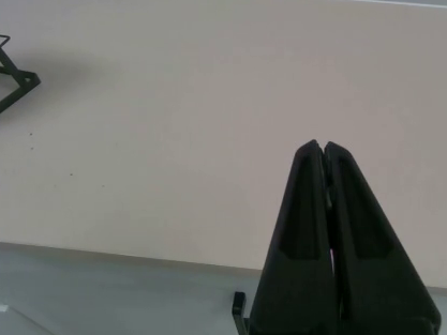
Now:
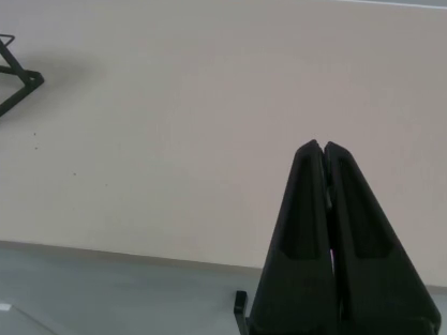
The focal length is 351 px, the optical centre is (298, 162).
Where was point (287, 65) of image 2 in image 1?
[286, 65]
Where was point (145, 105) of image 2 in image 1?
[142, 105]
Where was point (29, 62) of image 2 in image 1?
[24, 63]
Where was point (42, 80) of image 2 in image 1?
[38, 81]
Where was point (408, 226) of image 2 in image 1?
[408, 227]
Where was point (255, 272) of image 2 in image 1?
[255, 273]
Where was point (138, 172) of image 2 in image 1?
[136, 173]
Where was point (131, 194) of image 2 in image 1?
[128, 195]
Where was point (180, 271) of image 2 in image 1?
[178, 273]
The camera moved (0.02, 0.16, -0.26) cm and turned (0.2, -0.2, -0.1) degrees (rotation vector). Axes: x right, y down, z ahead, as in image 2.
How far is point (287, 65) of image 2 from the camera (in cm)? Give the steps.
Match in image 1: (286, 65)
Lens distortion: small
With the camera's turn undone = (286, 65) rotated by (-0.2, 0.2, 0.1) degrees = (287, 66)
Disparity in y = 66 - 65 = 1 px, too small to triangulate
Depth: about 48.9 cm
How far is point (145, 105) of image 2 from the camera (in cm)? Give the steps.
Match in image 1: (142, 105)
Lens distortion: small
With the camera's turn undone = (142, 105) rotated by (-0.2, 0.2, 0.1) degrees = (144, 106)
Disparity in x = 144 - 145 = -1 px, too small to triangulate
Depth: about 42.4 cm
